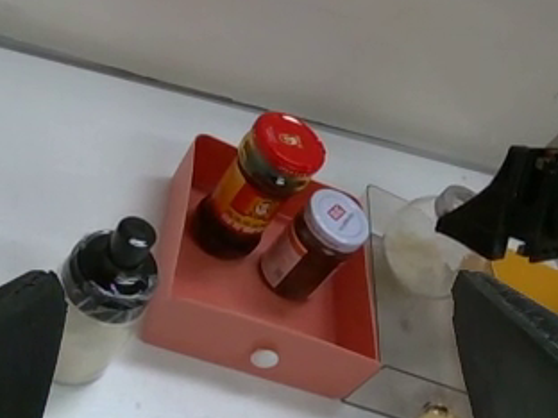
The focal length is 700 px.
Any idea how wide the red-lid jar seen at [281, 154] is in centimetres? 5.2
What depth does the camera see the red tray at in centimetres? 51.2
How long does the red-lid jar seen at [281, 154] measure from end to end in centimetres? 14.5
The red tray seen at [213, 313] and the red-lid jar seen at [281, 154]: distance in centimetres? 13.4
